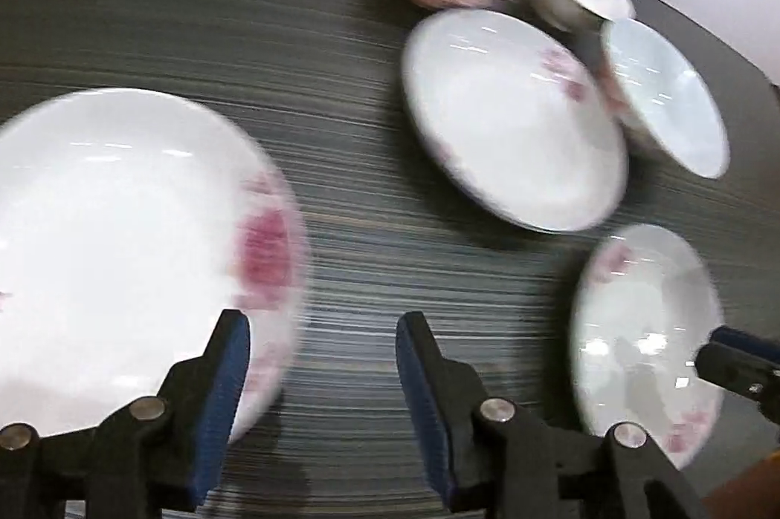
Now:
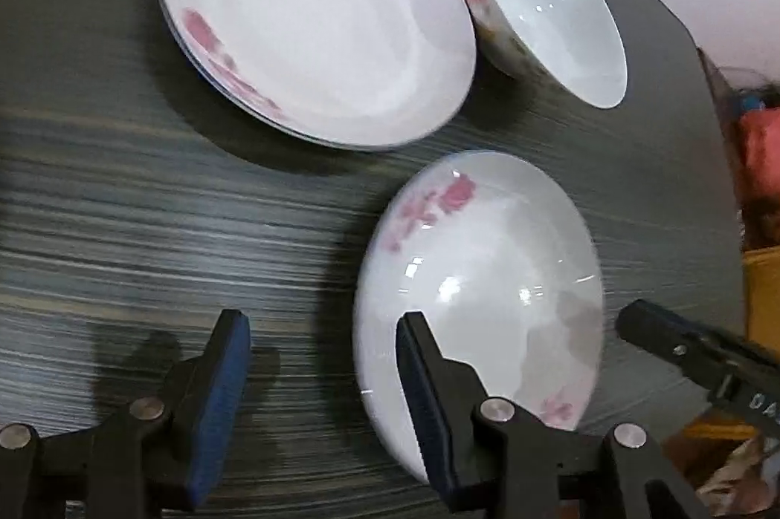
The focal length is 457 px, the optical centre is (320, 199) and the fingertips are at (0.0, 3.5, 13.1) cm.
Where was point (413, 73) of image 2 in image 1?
[581, 170]
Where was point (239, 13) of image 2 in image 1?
[459, 129]
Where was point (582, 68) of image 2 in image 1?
[693, 146]
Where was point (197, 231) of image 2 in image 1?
[438, 301]
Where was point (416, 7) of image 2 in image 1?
[575, 114]
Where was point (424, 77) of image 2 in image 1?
[590, 172]
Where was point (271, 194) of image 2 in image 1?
[495, 270]
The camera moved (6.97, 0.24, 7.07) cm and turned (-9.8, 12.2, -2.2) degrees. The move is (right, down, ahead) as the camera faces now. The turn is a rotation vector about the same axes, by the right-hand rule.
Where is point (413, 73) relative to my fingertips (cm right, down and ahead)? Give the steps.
In image 1: (581, 170)
Lens distortion: too large to triangulate
Estimated depth ≈ 23.6 cm
Right of the camera ≈ 5.0 cm
Down from the camera ≈ -6.8 cm
Offset = (right, down, depth) − fingertips = (5.0, -6.8, 23.6) − (0.0, 3.5, 13.1) = (5.0, -10.3, 10.5) cm
If I closed now, would that point be between the fingertips? no
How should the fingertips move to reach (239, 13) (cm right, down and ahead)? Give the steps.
In image 1: (459, 129)
Lens distortion: too large to triangulate
Estimated depth ≈ 20.6 cm
Right of the camera ≈ -4.0 cm
Down from the camera ≈ -9.0 cm
Offset = (right, down, depth) − fingertips = (-4.0, -9.0, 20.6) − (0.0, 3.5, 13.1) = (-4.0, -12.5, 7.5) cm
If I closed now, would that point be between the fingertips? no
